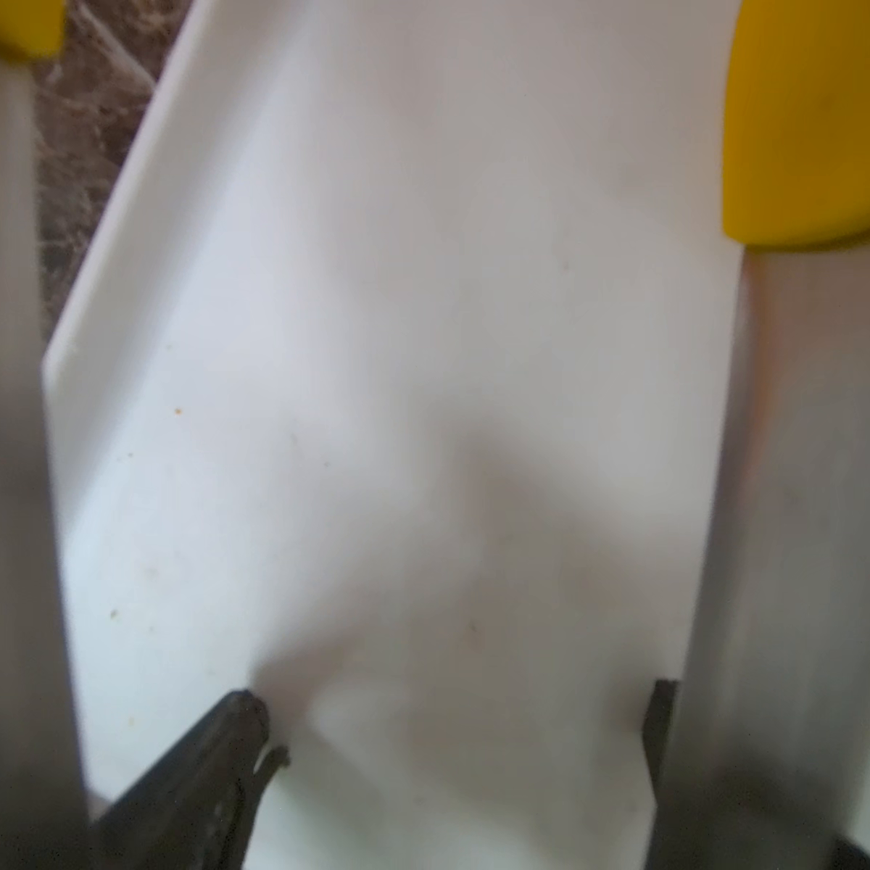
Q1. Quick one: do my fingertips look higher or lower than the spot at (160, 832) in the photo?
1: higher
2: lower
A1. 1

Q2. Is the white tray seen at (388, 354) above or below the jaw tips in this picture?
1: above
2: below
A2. 1

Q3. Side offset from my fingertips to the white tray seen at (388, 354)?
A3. 1.4 cm left

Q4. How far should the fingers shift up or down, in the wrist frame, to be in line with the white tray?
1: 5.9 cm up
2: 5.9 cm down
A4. 1

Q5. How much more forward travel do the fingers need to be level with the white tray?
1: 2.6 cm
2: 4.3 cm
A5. 1

